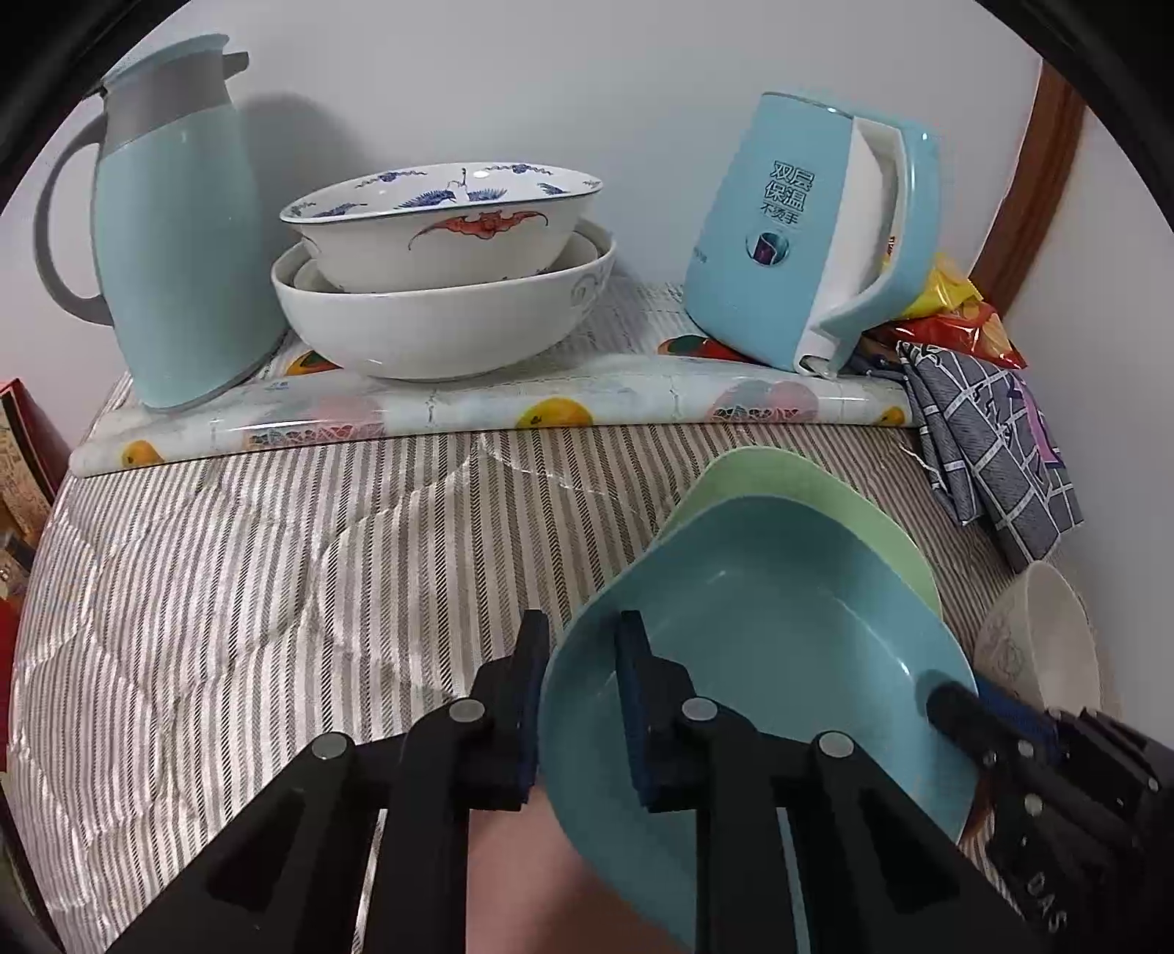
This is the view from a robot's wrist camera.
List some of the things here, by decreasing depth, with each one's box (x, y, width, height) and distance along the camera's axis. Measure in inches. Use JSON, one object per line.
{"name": "blue electric kettle", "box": [684, 92, 256, 284], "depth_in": 8.2}
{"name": "light green bowl", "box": [658, 446, 284, 172], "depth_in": 8.0}
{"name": "large white bowl", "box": [271, 222, 344, 158], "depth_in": 7.0}
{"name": "blue floral white bowl", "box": [280, 162, 322, 131], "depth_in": 5.9}

